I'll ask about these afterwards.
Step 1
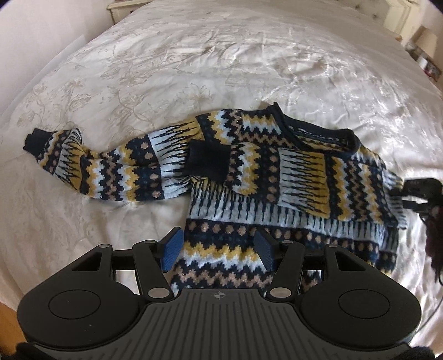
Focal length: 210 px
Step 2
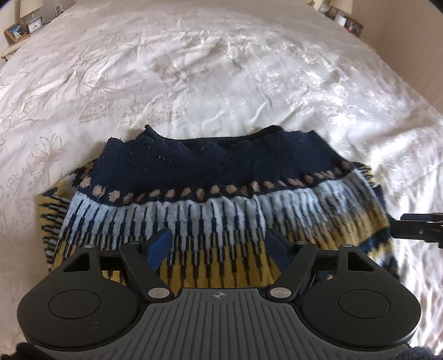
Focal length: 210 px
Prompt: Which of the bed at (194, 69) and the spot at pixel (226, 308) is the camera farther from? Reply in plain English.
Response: That's the bed at (194, 69).

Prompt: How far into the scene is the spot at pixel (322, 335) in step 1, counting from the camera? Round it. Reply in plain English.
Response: Roughly 4 cm from the viewpoint.

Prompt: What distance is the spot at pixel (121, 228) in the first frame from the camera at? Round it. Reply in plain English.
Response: Around 26 cm.

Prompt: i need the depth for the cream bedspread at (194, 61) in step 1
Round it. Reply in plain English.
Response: 42 cm or so.

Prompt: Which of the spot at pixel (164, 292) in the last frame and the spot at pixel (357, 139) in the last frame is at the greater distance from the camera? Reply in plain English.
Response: Looks like the spot at pixel (357, 139) in the last frame.

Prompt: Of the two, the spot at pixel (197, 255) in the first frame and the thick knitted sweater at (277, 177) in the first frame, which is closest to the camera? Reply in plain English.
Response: The spot at pixel (197, 255) in the first frame is nearer the lens.

